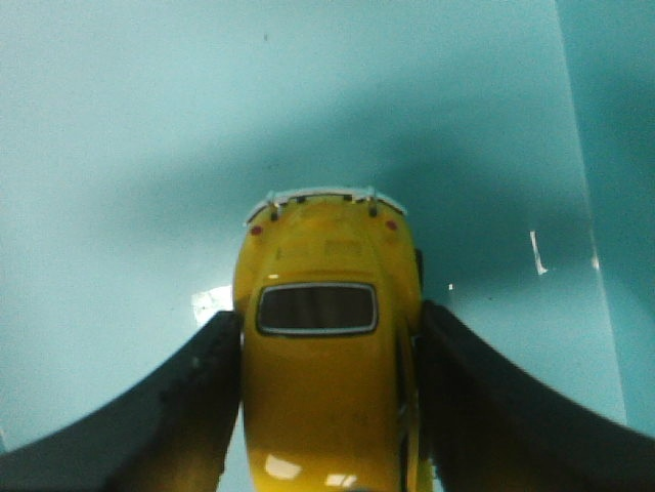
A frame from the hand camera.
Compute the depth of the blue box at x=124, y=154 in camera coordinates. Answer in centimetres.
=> 16.4 cm
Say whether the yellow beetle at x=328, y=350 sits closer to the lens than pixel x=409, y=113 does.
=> yes
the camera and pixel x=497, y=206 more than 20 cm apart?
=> no
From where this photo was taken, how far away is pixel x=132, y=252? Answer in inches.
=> 6.7 in
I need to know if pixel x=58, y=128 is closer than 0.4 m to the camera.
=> yes
